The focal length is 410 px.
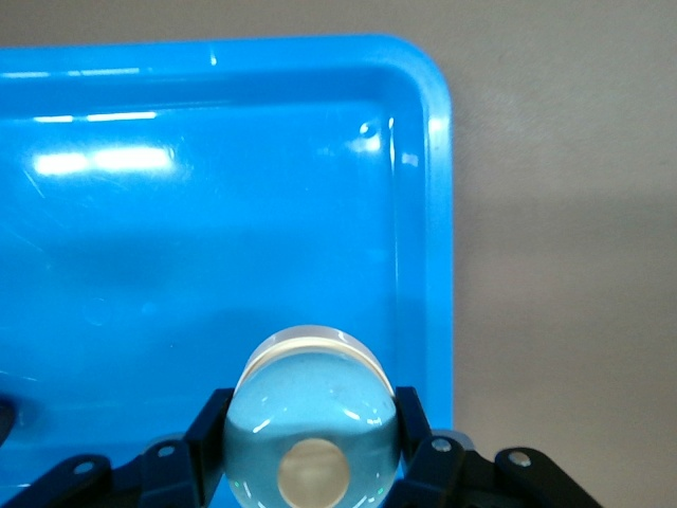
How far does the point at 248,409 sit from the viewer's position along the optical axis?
12.3cm

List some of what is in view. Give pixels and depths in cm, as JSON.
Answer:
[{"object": "blue bell", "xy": [312, 423], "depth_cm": 11.9}, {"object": "tray", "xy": [436, 212], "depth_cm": 19.8}]

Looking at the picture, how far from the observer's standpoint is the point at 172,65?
0.592 feet

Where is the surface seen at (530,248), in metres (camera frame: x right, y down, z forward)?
(0.109, -0.004, 0.234)

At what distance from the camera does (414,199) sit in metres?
0.208

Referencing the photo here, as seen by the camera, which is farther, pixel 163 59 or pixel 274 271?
pixel 274 271

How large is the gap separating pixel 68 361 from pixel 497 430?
0.261m

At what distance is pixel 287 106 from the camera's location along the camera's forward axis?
214mm

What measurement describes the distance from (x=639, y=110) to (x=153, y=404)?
0.323 meters

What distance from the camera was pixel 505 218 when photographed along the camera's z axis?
23.1 centimetres

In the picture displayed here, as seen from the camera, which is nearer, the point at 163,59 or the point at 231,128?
the point at 163,59

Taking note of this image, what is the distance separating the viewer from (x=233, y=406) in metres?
0.127

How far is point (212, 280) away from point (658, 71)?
0.884 ft

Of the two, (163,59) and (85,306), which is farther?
(85,306)

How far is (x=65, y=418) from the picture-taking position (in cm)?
24.2

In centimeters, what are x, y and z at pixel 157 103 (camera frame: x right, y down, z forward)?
(-9.4, -7.8, 20.9)

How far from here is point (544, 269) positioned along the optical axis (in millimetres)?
236

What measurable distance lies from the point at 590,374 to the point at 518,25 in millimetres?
205
